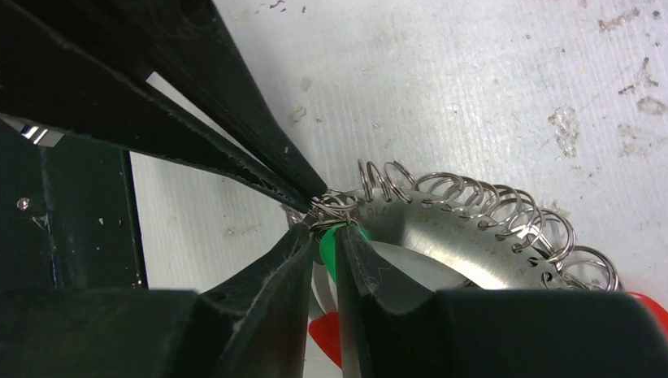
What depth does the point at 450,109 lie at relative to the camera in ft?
0.538

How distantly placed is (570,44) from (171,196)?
0.696ft

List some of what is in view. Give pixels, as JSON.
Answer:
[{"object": "green key", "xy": [329, 249]}]

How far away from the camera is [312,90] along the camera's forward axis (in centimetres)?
18.1

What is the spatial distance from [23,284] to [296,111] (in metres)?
0.211

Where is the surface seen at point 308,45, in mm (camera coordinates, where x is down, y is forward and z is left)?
(-75, 183, 13)

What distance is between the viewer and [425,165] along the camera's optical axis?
0.166m

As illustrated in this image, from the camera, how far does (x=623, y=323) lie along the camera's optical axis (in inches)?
1.28

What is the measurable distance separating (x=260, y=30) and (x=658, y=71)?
0.182m

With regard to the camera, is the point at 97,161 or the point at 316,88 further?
the point at 97,161

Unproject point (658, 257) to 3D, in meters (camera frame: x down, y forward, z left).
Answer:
(0.027, 0.141, -0.130)

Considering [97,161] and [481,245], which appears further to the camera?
[97,161]

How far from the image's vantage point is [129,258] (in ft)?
0.677

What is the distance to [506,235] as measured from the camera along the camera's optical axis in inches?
5.83

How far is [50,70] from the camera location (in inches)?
2.53

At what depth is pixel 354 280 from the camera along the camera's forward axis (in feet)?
0.297

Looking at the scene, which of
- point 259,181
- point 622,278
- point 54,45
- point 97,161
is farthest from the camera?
point 97,161

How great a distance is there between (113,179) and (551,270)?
236 mm
